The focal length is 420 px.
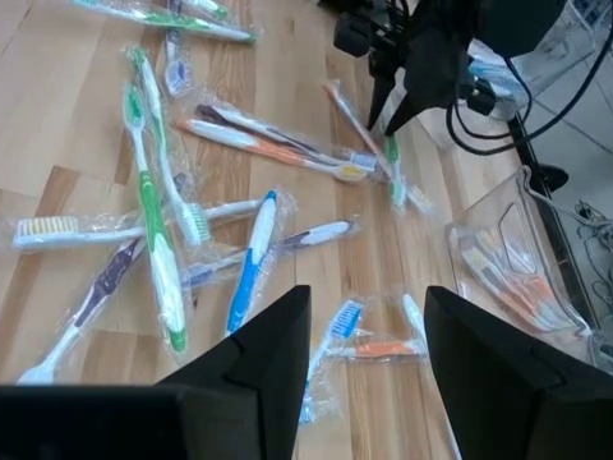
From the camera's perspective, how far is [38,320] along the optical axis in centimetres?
22.7

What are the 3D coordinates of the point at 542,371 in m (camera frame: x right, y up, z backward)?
(0.036, -0.022, -0.061)

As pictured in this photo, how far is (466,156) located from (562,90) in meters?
4.28

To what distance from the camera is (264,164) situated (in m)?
0.37

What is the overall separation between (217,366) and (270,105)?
14.48 inches

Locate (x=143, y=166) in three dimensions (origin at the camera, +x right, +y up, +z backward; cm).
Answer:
(-10.6, 4.2, -27.8)

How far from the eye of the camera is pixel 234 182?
33.9 centimetres

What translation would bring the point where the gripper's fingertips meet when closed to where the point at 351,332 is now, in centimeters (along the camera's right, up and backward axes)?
(2.0, -6.3, -22.3)

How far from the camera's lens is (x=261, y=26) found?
457 mm

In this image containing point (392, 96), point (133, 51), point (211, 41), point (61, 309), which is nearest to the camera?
point (61, 309)

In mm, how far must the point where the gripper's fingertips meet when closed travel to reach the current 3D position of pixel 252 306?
189

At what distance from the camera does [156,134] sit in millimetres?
291

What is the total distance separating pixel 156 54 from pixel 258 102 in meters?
0.10

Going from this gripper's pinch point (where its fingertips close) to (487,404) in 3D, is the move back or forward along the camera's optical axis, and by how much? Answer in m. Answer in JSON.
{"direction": "back", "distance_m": 0.037}

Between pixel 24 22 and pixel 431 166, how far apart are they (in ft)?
1.38

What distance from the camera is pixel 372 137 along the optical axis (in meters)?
0.47

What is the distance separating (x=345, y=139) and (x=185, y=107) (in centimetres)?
17.3

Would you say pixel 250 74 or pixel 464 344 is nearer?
pixel 464 344

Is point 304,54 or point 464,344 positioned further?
point 304,54

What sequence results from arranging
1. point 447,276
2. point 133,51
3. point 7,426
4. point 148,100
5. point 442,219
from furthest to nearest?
1. point 442,219
2. point 447,276
3. point 133,51
4. point 148,100
5. point 7,426

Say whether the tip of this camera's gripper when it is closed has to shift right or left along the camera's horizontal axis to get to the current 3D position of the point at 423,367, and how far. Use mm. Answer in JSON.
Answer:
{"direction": "right", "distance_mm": 86}

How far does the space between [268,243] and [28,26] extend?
23.0 centimetres

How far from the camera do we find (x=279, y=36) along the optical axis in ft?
1.53

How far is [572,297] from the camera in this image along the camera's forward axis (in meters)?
0.56

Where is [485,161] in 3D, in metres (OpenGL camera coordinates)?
(0.270, 0.103, -0.609)

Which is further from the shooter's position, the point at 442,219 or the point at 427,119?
the point at 427,119

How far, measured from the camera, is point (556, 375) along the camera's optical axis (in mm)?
59
